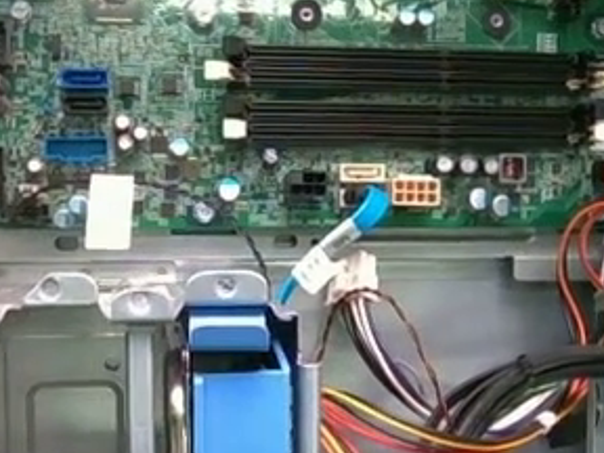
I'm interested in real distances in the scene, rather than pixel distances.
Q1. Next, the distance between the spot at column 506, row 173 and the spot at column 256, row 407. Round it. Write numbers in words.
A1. Nineteen centimetres

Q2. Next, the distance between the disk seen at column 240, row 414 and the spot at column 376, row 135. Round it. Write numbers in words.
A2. Seventeen centimetres

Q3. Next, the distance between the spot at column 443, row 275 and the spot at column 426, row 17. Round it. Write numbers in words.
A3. Ten centimetres

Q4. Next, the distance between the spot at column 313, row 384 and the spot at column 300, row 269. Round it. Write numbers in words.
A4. Nine centimetres

